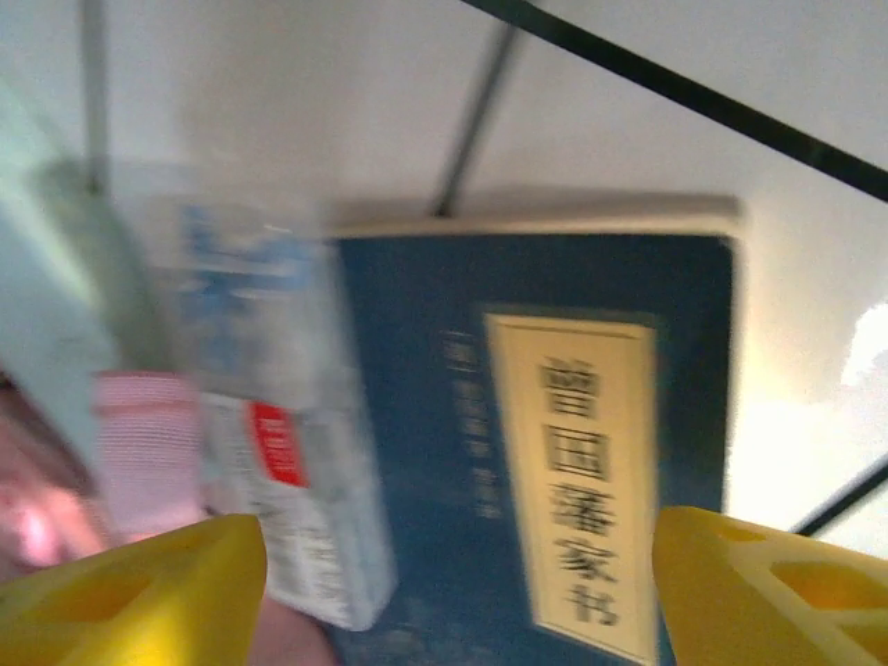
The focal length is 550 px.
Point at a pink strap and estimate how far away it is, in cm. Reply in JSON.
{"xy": [140, 423], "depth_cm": 14.4}
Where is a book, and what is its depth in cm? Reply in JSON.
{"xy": [555, 459], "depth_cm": 11.7}
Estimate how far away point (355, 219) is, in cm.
12.6
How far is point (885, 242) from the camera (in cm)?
8.7
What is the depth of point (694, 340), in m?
0.094
